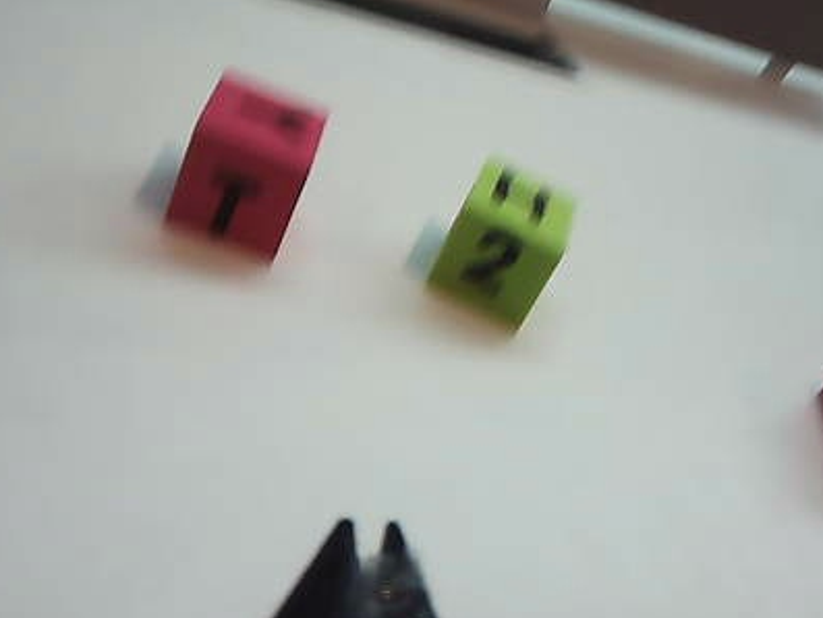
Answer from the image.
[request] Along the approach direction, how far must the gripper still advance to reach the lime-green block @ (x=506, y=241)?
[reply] 29.5 cm
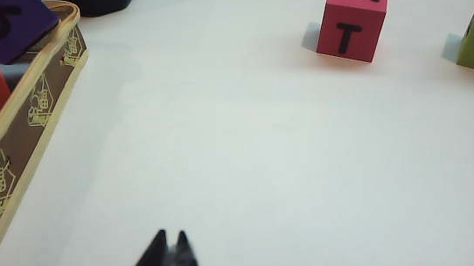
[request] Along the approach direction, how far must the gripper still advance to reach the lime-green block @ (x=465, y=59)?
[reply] 25.6 cm
